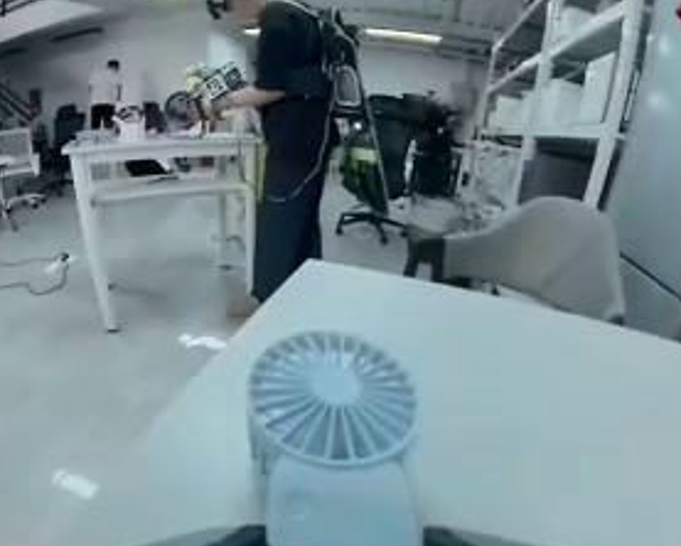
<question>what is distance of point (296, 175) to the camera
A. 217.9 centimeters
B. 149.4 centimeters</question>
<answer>B</answer>
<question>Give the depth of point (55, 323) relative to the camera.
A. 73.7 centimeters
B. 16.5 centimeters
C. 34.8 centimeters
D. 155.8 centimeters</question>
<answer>D</answer>
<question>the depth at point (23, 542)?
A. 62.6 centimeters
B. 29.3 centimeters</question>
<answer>A</answer>
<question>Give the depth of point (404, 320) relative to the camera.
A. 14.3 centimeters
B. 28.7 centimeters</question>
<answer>B</answer>
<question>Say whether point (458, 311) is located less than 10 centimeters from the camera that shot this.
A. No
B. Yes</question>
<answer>A</answer>
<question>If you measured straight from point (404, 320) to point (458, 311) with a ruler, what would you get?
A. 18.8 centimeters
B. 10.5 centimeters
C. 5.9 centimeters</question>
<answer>C</answer>
